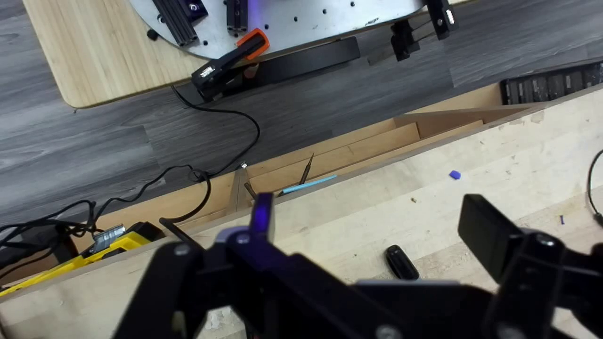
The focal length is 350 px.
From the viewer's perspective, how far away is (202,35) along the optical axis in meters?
0.43

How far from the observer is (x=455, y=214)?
468 mm

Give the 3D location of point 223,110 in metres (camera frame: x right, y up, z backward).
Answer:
(-0.302, 0.227, -1.302)

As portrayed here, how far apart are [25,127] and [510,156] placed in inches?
57.43

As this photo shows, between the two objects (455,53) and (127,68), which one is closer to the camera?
(127,68)

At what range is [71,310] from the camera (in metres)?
0.41

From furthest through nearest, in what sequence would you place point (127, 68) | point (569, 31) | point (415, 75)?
point (569, 31) → point (415, 75) → point (127, 68)

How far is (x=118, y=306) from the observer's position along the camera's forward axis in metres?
0.41

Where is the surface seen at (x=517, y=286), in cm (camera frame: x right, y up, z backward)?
(5.3, -2.9, -8.6)

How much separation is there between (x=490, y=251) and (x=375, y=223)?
31.7 centimetres

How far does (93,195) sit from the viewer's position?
1.27 m

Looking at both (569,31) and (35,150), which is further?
(569,31)

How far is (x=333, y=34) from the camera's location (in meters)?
0.46

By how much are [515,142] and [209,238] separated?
42.3 centimetres

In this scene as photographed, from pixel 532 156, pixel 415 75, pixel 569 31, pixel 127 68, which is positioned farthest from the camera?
pixel 569 31

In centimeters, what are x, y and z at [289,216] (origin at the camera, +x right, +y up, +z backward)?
(-1.7, -5.7, -42.8)

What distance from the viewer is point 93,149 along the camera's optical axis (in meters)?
1.25

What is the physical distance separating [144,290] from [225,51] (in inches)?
15.75

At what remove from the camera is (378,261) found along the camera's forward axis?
456mm

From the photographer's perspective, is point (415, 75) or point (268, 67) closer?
point (268, 67)

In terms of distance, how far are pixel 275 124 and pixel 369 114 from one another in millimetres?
387

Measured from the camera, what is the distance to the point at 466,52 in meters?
1.45

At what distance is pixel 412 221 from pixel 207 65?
0.33 metres
